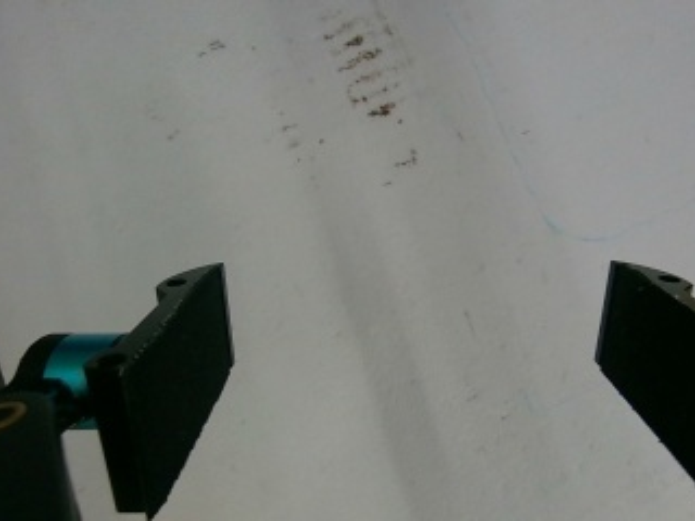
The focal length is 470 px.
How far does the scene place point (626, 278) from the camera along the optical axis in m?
0.093

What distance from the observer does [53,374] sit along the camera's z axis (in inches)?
2.89

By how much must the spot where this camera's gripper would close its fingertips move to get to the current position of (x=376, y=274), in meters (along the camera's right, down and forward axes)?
(0.004, 0.001, 0.150)

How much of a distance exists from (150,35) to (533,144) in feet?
0.764

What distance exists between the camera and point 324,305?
0.259 meters

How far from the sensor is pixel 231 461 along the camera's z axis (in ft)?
0.811

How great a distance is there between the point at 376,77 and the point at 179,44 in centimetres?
11.7

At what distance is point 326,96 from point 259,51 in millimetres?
48

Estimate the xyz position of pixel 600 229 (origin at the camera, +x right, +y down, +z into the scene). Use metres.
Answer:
(0.147, -0.018, 0.269)

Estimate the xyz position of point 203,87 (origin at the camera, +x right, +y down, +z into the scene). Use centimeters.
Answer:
(-8.3, -9.9, 27.4)

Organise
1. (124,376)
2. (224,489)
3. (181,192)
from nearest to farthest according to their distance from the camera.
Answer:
(124,376) < (224,489) < (181,192)

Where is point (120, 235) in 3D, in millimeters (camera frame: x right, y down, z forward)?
(-124, -14, 262)

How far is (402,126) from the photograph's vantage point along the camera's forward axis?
274mm

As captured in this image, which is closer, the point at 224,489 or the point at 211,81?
the point at 224,489

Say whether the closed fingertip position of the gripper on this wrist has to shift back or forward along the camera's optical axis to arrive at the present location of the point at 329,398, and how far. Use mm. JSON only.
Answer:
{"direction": "forward", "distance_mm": 140}

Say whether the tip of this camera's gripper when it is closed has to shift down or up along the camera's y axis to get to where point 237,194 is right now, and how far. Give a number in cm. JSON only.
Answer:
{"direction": "up", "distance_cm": 4.3}

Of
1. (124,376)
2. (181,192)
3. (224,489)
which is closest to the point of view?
(124,376)

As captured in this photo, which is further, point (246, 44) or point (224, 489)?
point (246, 44)

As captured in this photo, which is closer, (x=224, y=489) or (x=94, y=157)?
(x=224, y=489)

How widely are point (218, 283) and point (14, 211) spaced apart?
0.737ft

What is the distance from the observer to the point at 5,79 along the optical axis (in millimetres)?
273

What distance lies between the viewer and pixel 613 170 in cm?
27.4

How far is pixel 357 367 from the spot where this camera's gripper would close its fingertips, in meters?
0.152

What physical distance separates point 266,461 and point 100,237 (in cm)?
15.0

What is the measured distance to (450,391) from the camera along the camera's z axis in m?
0.254

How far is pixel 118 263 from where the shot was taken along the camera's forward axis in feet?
0.853

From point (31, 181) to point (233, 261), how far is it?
121mm
